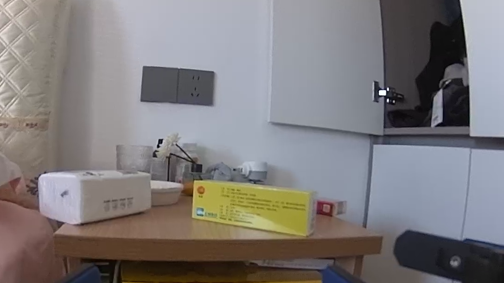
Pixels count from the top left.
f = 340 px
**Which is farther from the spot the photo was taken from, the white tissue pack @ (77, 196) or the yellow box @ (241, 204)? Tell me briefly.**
The yellow box.

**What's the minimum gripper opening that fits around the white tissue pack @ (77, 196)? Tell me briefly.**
I'd say 2.4 inches.

